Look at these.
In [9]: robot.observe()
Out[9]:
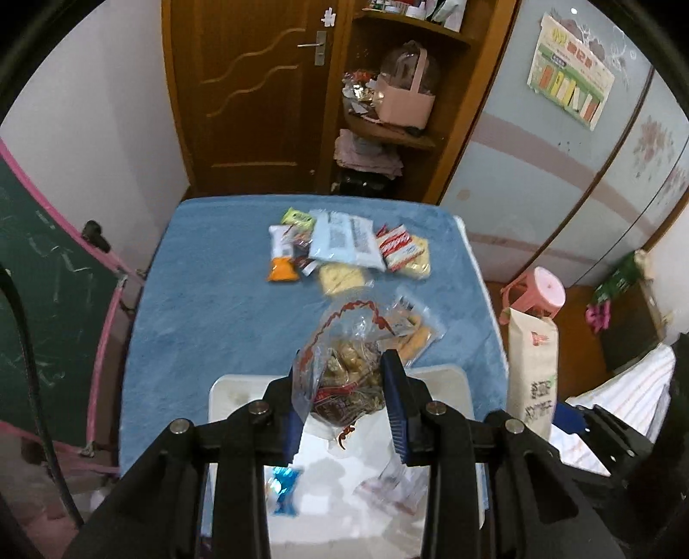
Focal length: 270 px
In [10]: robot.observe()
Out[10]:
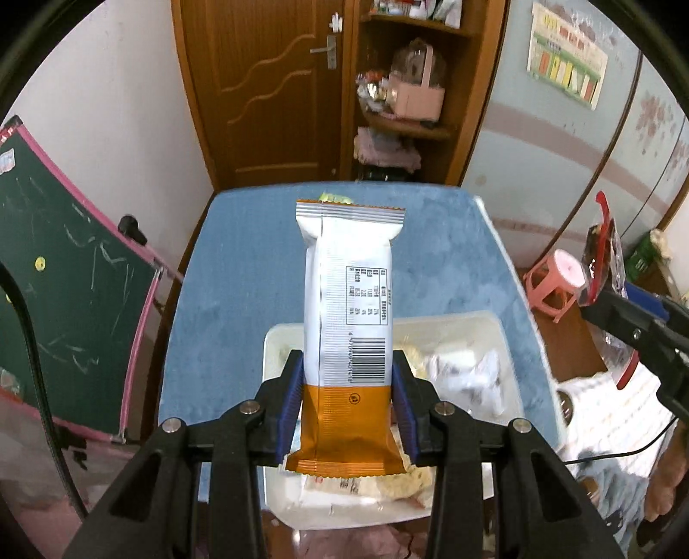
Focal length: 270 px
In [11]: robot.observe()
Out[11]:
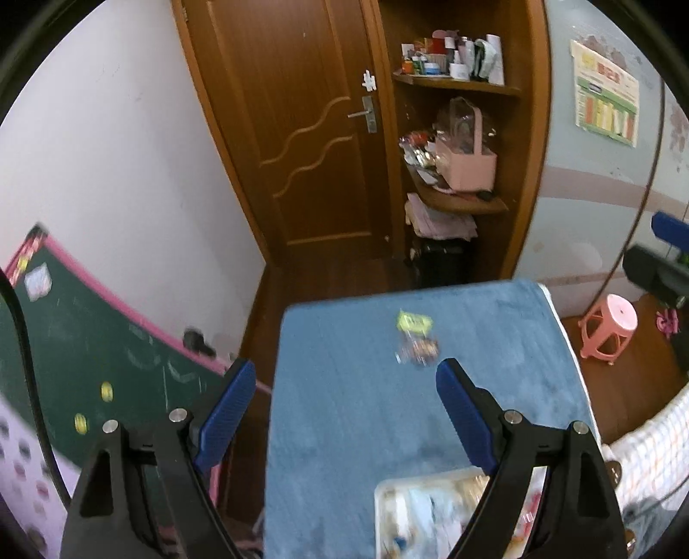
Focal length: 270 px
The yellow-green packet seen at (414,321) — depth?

56.0cm.

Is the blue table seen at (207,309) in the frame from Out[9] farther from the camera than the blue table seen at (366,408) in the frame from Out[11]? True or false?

False.

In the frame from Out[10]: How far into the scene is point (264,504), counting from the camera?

26.0cm.

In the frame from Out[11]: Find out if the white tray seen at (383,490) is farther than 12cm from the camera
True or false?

True.

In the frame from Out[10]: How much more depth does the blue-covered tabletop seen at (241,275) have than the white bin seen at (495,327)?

13.7cm.

